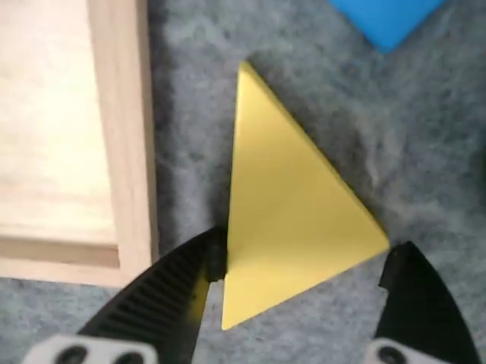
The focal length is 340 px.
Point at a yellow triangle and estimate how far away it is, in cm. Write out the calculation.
Location: (301, 227)
Opposite edges: (231, 195), (361, 204)
Size in pixels = √((361 - 231)² + (204 - 195)²) = 130 px
True size ≈ 3.8 cm
Depth = focal length · true size / size in pixels = 340 · 3.8 / 130 = 9.9 cm
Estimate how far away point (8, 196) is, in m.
0.107
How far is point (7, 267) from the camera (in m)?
0.115
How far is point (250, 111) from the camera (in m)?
0.084
